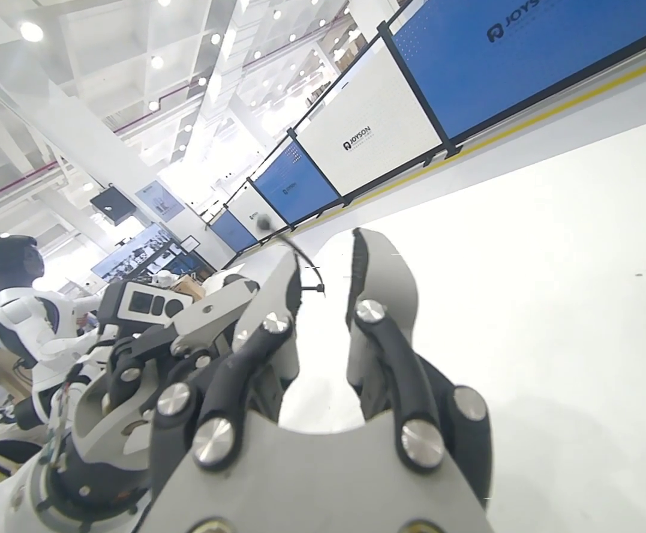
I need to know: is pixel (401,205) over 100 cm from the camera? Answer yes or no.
Yes

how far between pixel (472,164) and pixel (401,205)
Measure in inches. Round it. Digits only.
21

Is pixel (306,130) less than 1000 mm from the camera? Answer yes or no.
No

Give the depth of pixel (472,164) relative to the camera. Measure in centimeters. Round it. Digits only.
178

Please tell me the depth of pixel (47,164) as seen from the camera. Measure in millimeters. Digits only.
5669

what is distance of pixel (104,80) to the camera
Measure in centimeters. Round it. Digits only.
526

